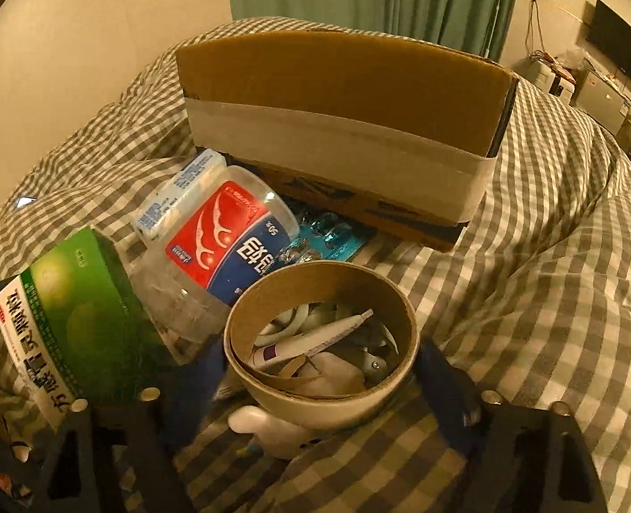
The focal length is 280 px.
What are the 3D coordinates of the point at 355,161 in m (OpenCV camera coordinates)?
(0.021, -0.051, 0.141)

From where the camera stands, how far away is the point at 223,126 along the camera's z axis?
16.8 centimetres

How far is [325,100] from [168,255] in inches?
4.25

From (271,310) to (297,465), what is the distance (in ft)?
0.264

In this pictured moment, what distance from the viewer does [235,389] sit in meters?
0.128

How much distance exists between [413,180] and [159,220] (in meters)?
0.138

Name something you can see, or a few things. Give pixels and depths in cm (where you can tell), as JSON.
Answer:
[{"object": "grey checked duvet", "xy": [544, 278], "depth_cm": 11.5}, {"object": "open cardboard box", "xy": [344, 113], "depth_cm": 12.3}, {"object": "white pen-like stick", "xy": [313, 343], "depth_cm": 12.2}, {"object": "blue blister strip", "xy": [330, 238], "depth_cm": 17.6}, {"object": "cardboard tape-roll ring", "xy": [321, 403]}]

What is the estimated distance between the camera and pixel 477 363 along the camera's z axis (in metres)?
0.098

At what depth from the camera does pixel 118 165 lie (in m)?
0.218

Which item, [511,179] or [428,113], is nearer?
[428,113]

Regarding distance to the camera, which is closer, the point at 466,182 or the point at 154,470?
the point at 154,470

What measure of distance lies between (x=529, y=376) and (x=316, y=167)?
0.150m

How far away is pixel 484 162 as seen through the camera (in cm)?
10.5

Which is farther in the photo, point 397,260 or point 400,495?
point 397,260

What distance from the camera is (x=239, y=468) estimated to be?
11.5 centimetres

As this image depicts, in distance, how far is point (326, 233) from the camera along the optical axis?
178 millimetres

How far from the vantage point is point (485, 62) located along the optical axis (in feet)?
0.242

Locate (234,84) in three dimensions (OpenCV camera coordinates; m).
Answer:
(-0.050, -0.105, 0.139)
